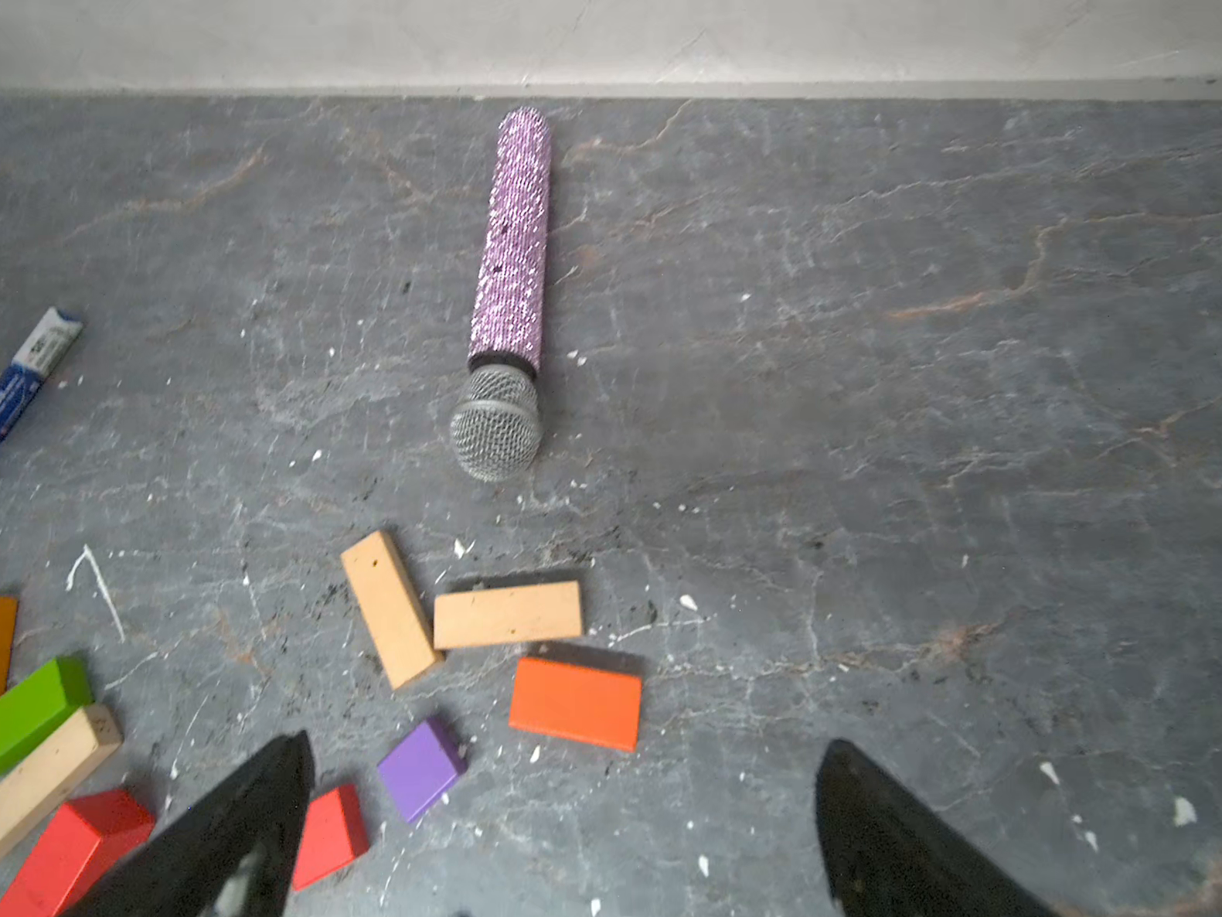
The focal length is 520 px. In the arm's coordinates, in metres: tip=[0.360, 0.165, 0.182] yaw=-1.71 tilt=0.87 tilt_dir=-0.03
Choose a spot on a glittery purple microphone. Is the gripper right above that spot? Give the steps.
Glittery purple microphone: pixel (494, 420)
Going straight down, the gripper lands at: (605, 720)
Error right in the picture ≈ -0.049 m
Error up in the picture ≈ 0.131 m
Picture right, in the arm's axes = (cos(yaw), sin(yaw)) = (cos(-1.71), sin(-1.71)) = (-0.139, -0.990)
Picture up, in the arm's axes = (-sin(yaw), cos(yaw)) = (0.990, -0.139)
Move = error right · picture right + error up · picture up = -0.049 · (-0.139, -0.990) + 0.131 · (0.990, -0.139) = (0.137, 0.030) m
New position = tip + move = (0.360, 0.165) + (0.137, 0.030) = (0.497, 0.195) m
Length of the move = √(0.137² + 0.030²) = 0.140 m
Lined up (within 0.02 m)? 0.140 ≥ 0.02, so no
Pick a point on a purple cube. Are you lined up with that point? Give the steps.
Purple cube: pixel (421, 768)
Going straight down, the gripper lands at: (605, 720)
Error right in the picture ≈ -0.085 m
Error up in the picture ≈ -0.019 m
Picture right, in the arm's axes = (cos(yaw), sin(yaw)) = (cos(-1.71), sin(-1.71)) = (-0.139, -0.990)
Picture up, in the arm's axes = (-sin(yaw), cos(yaw)) = (0.990, -0.139)
Move = error right · picture right + error up · picture up = -0.085 · (-0.139, -0.990) + (-0.019) · (0.990, -0.139) = (-0.007, 0.087) m
New position = tip + move = (0.360, 0.165) + (-0.007, 0.087) = (0.353, 0.252) m
Length of the move = √((-0.007)² + 0.087²) = 0.087 m
Lined up (within 0.02 m)? 0.087 ≥ 0.02, so no
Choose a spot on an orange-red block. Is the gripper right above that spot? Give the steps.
Orange-red block: pixel (576, 703)
Going straight down, the gripper lands at: (605, 720)
Error right in the picture ≈ -0.013 m
Error up in the picture ≈ 0.006 m
Picture right, in the arm's axes = (cos(yaw), sin(yaw)) = (cos(-1.71), sin(-1.71)) = (-0.139, -0.990)
Picture up, in the arm's axes = (-sin(yaw), cos(yaw)) = (0.990, -0.139)
Move = error right · picture right + error up · picture up = -0.013 · (-0.139, -0.990) + 0.006 · (0.990, -0.139) = (0.008, 0.012) m
New position = tip + move = (0.360, 0.165) + (0.008, 0.012) = (0.368, 0.177) m
Length of the move = √(0.008² + 0.012²) = 0.014 m
Lined up (within 0.02 m)? 0.014 < 0.02, so yes
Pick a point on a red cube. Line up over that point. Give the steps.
Red cube: pixel (334, 836)
Going straight down, the gripper lands at: (605, 720)
Error right in the picture ≈ -0.125 m
Error up in the picture ≈ -0.045 m
Picture right, in the arm's axes = (cos(yaw), sin(yaw)) = (cos(-1.71), sin(-1.71)) = (-0.139, -0.990)
Picture up, in the arm's axes = (-sin(yaw), cos(yaw)) = (0.990, -0.139)
Move = error right · picture right + error up · picture up = -0.125 · (-0.139, -0.990) + (-0.045) · (0.990, -0.139) = (-0.027, 0.130) m
New position = tip + move = (0.360, 0.165) + (-0.027, 0.130) = (0.333, 0.295) m
Length of the move = √((-0.027)² + 0.130²) = 0.133 m
Already lined up (within 0.02 m)? 0.133 ≥ 0.02, so no
